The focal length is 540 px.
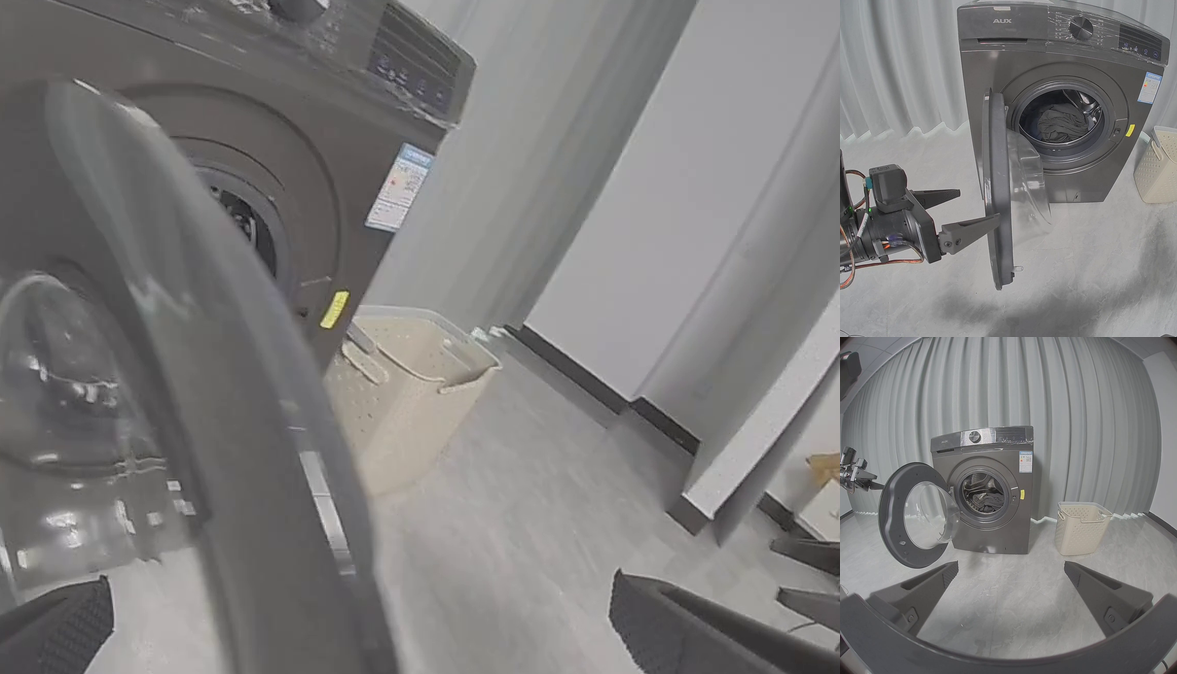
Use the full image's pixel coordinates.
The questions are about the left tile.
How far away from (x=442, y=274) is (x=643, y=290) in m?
1.240

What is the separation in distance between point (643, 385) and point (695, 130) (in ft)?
4.259

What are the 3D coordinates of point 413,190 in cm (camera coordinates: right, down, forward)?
(-0.6, -18.4, 66.1)

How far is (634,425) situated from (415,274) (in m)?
1.544

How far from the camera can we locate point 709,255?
2487 millimetres

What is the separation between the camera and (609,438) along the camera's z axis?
229.5cm

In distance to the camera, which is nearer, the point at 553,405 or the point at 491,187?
the point at 491,187

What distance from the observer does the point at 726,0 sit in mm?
2211

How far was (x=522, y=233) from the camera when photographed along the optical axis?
2.274m

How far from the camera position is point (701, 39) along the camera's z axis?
2300 millimetres

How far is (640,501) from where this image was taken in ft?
6.174

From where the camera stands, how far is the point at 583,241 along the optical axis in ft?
8.940

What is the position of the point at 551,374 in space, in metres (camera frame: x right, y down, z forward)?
(0.673, 0.193, 2.720)

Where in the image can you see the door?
[251,515]

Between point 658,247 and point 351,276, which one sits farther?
point 658,247

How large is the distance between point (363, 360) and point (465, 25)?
941 mm

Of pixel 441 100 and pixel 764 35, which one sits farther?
pixel 764 35

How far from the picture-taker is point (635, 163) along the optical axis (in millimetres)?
2546
